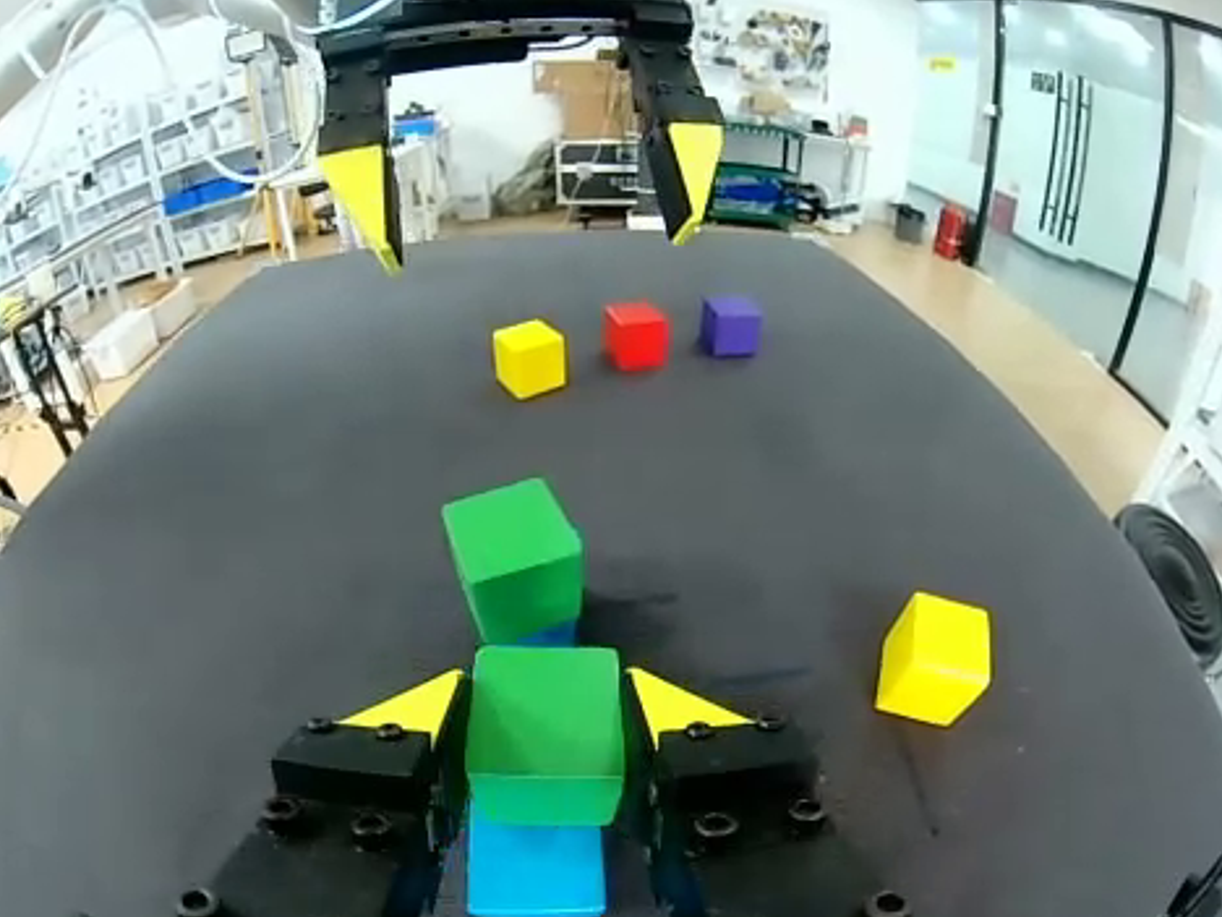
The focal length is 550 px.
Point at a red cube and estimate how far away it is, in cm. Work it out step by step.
Position in the image: (638, 333)
Edges: (638, 304), (638, 369)
Size in the image = 369 - 304 = 65 px
True size ≈ 4.0 cm
Depth = focal length × true size / size in the image = 550 × 4.0 / 65 = 33.8 cm
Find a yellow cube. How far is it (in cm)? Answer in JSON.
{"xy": [933, 667], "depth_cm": 13.3}
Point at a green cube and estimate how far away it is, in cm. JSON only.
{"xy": [544, 724], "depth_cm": 9.7}
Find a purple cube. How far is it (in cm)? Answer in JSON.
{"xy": [732, 320], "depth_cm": 32.4}
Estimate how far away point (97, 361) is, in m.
2.07
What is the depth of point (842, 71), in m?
3.21
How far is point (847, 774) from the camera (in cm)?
13.5
